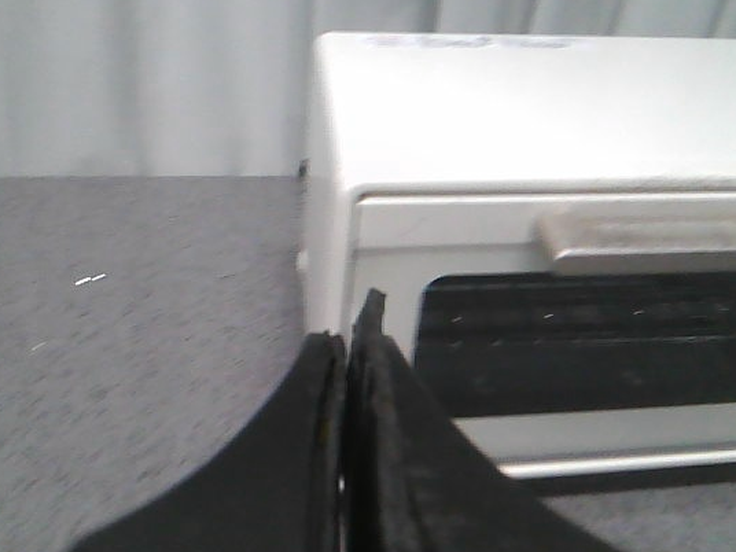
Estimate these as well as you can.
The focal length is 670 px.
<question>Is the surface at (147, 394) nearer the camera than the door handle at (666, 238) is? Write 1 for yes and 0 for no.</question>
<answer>0</answer>
